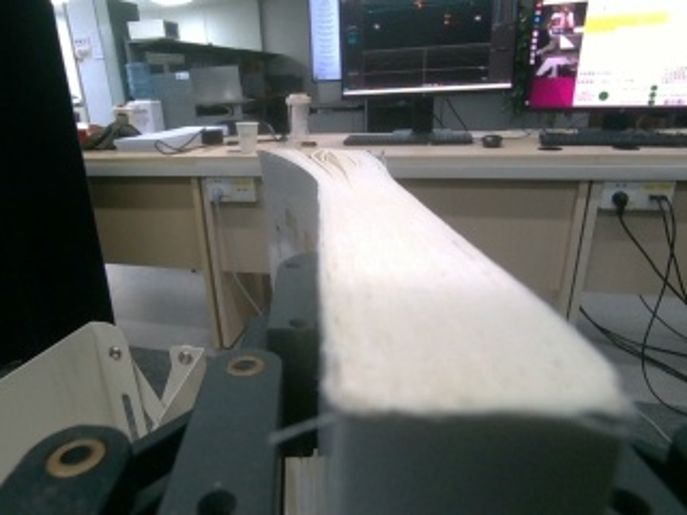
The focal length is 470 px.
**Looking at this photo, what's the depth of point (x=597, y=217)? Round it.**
1.4 meters.

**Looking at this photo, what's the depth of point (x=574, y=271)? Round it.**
1.4 meters.

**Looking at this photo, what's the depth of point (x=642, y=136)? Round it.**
1.5 meters.

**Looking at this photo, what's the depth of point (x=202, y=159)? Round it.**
1.5 meters.

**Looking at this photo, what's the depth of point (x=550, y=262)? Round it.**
1.4 meters.

